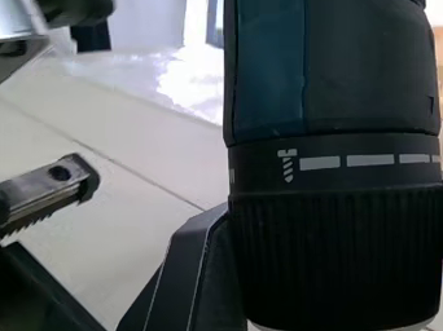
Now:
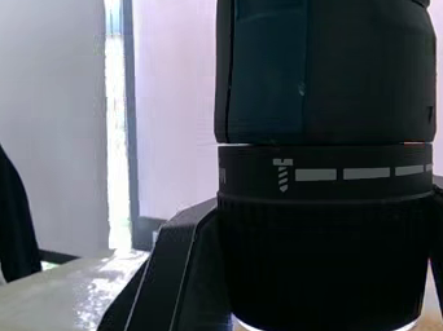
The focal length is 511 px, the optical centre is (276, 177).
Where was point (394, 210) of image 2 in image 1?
on the gripper
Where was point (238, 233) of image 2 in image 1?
on the gripper
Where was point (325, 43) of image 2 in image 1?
moved
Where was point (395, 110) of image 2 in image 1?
on the gripper
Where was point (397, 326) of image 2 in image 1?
on the gripper
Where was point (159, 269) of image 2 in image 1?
on the gripper
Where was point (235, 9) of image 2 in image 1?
on the gripper
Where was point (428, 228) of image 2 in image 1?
on the gripper
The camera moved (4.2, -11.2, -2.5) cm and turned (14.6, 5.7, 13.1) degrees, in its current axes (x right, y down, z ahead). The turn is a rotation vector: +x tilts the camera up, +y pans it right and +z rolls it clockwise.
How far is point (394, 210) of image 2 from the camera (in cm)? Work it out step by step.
Same point in image 1: it moves with the camera, so can't triangulate
Depth by eye ≈ 8.0 cm
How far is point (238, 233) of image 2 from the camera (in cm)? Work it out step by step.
Same point in image 1: it moves with the camera, so can't triangulate
Depth by eye ≈ 8.5 cm
